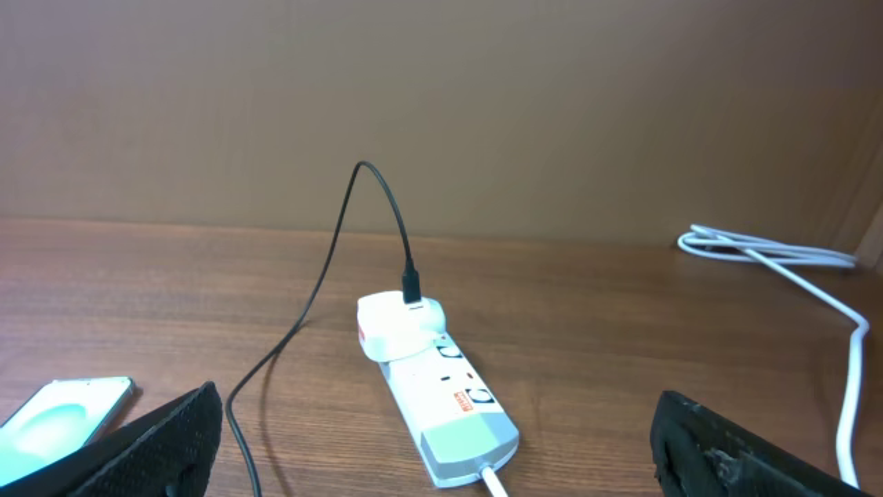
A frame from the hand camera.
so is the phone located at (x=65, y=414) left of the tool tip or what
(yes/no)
yes
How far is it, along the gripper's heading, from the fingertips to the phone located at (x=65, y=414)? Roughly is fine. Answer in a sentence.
Measured along the approach axis, the fingertips are short of the phone located at (x=65, y=414) by 16 centimeters.
